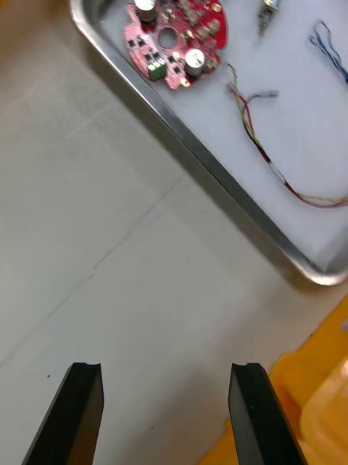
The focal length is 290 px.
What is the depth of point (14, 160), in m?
0.24
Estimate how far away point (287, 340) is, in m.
0.28
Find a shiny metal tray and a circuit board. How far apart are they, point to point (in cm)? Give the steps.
Shiny metal tray: pixel (87, 17), depth ≈ 24.9 cm
Circuit board: pixel (193, 27), depth ≈ 25.9 cm
Gap in the image plane ≈ 9.5 cm
Depth gap = 25.9 - 24.9 = 1.0 cm
Total distance = √(gap in the image plane² + depth gap²) = √(9.5² + 1.0²) = 9.6 cm
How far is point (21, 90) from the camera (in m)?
0.24
